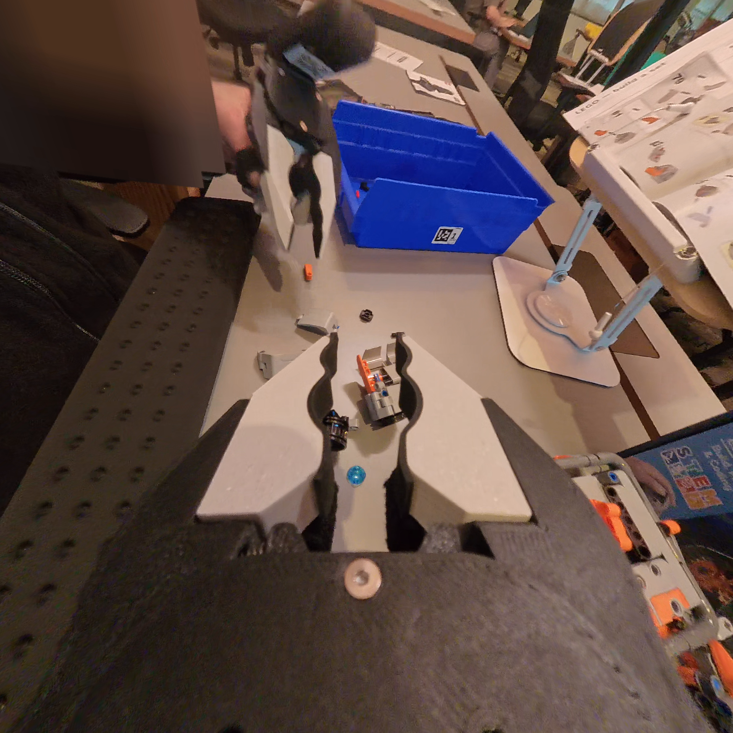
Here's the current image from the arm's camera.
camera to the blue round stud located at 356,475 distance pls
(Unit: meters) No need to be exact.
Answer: 0.27m
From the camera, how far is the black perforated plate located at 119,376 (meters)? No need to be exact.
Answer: 0.25m
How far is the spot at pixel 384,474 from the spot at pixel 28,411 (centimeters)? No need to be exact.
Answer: 27cm
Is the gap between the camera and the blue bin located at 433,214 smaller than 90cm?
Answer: Yes
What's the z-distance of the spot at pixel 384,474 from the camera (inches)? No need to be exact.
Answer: 11in
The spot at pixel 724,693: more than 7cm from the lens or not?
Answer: Yes
